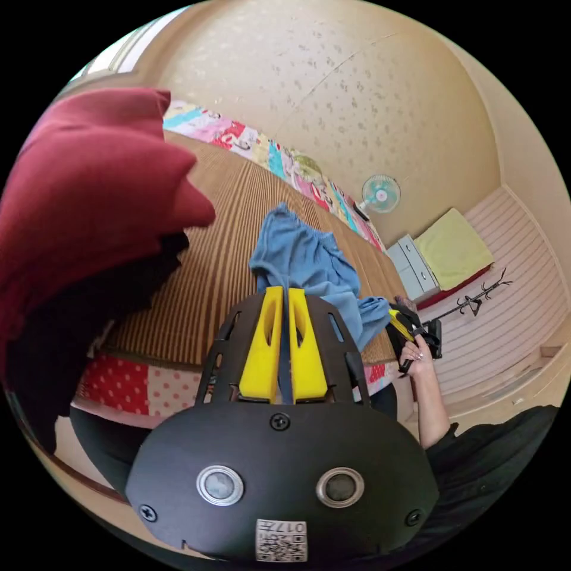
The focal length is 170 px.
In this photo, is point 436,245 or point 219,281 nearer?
point 219,281

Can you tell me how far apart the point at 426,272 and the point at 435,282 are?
0.189 meters

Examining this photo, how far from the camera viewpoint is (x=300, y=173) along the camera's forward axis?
41.73 inches

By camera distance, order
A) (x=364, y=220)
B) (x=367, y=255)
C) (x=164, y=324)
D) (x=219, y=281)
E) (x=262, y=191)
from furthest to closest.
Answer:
(x=364, y=220)
(x=367, y=255)
(x=262, y=191)
(x=219, y=281)
(x=164, y=324)

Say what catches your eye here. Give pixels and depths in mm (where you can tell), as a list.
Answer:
- coat stand (475, 303)
- fan (380, 194): 1346 mm
- striped mat (220, 238): 392 mm
- blue jeans (309, 261)

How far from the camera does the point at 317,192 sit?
1.072m

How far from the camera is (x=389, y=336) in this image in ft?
2.351

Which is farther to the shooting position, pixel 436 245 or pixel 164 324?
pixel 436 245

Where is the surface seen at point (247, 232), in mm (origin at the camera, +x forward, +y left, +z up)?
(460, 116, 171)

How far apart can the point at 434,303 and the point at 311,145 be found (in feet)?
8.616

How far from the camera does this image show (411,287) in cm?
194.8

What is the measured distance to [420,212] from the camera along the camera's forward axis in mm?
1793

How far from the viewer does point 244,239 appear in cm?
44.0

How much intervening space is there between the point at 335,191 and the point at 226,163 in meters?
1.155

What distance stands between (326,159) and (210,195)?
146.4cm

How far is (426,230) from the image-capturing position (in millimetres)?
1991

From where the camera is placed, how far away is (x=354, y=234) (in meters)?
1.085

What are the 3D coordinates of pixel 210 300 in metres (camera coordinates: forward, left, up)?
(0.318, 0.155, -0.018)
